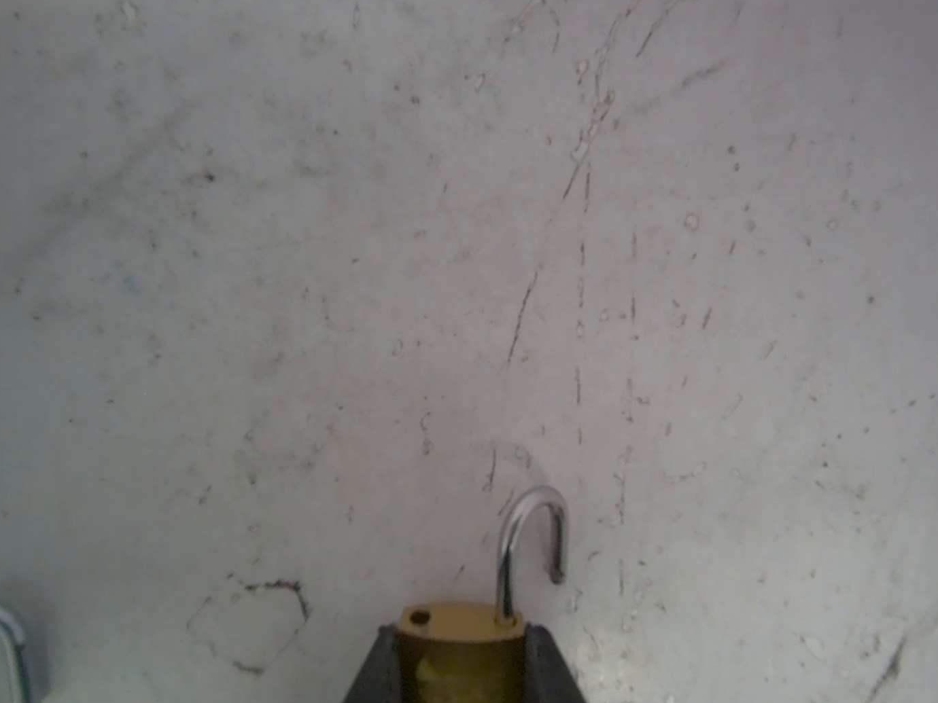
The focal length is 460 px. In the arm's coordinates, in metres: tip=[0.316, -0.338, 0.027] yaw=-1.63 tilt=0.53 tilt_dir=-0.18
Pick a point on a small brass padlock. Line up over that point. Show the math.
Small brass padlock: pixel (463, 640)
Where the gripper would land: (463, 659)
Offset right in the picture ≈ -0.001 m
Offset up in the picture ≈ 0.007 m
Picture right, in the arm's axes = (cos(yaw), sin(yaw)) = (cos(-1.63), sin(-1.63)) = (-0.059, -0.998)
Picture up, in the arm's axes = (-sin(yaw), cos(yaw)) = (0.998, -0.059)
Move = offset right * picture right + offset up * picture up = -0.001 * (-0.059, -0.998) + 0.007 * (0.998, -0.059) = (0.007, 0.001) m
Target = tip + move = (0.316, -0.338) + (0.007, 0.001) = (0.323, -0.337) m
Length of the move = sqrt(0.007^2 + 0.001^2) = 0.007 m
Lined up before moving (within 0.02 m)? 0.007 < 0.02, so yes
